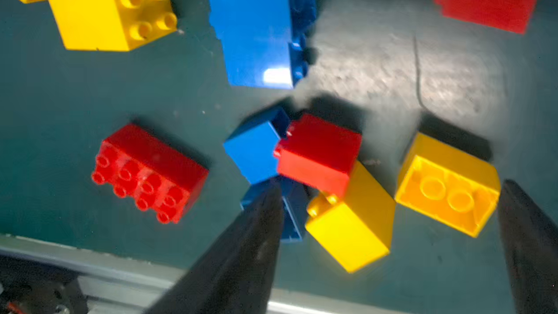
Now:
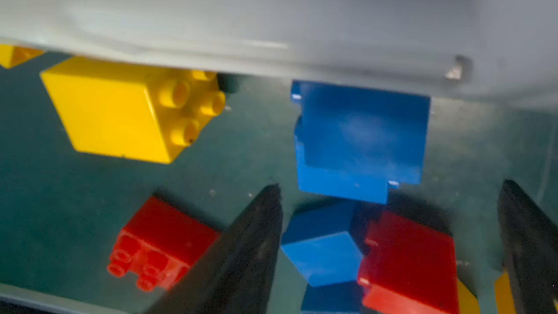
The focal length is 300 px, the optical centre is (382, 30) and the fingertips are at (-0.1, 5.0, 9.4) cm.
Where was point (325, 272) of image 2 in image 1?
[259, 166]
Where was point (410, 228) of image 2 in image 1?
[323, 123]
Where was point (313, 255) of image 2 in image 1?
[247, 149]
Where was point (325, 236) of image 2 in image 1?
[254, 128]
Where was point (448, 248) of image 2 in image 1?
[352, 137]
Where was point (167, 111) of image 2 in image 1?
[126, 11]
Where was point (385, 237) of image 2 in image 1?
[300, 126]
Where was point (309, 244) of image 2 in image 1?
[244, 138]
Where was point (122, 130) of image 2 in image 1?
[96, 28]
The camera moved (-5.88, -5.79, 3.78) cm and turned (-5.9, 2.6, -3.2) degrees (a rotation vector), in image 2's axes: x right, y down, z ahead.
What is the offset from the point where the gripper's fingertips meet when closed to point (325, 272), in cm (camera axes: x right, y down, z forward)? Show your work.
Same point in image 1: (259, 166)
Lens distortion: small
Corrected for the turn = (259, 166) rotated by (5.9, -2.6, 3.2) degrees = (242, 125)
Shift in y = 125 − 272 = -147 px
Pixels from centre = 125 − 30 = 95 px
Depth = (focal length × move down − pixels from centre × move ahead) / shift = (300 × (-5.79) − 95 × 3.78) / (-147) = (-1737 − 359.1) / (-147) = -2096.1 / (-147) = 14.3 cm
Right of the camera ≈ -2.7 cm
Down from the camera ≈ 10.8 cm
Offset = (right, down, depth) − fingertips = (-2.7, 10.8, 14.3) − (-0.1, 5.0, 9.4) = (-2.6, 5.8, 4.9) cm
Is that point where the fingertips would close? no
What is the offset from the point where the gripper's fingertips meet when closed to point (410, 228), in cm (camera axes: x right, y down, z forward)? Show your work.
Same point in image 1: (323, 123)
Lens distortion: small
Corrected for the turn = (323, 123) rotated by (5.9, -2.6, 3.2) degrees = (306, 87)
Shift in y = 87 − 228 = -141 px
Pixels from centre = 87 − 30 = 57 px
Depth = (focal length × move down − pixels from centre × move ahead) / shift = (300 × (-5.79) − 57 × 3.78) / (-141) = (-1737 − 215.46) / (-141) = -1952.46 / (-141) = 13.8 cm
Right of the camera ≈ 1.3 cm
Down from the camera ≈ 8.5 cm
Offset = (right, down, depth) − fingertips = (1.3, 8.5, 13.8) − (-0.1, 5.0, 9.4) = (1.4, 3.5, 4.4) cm
Is that point where the fingertips would close? no
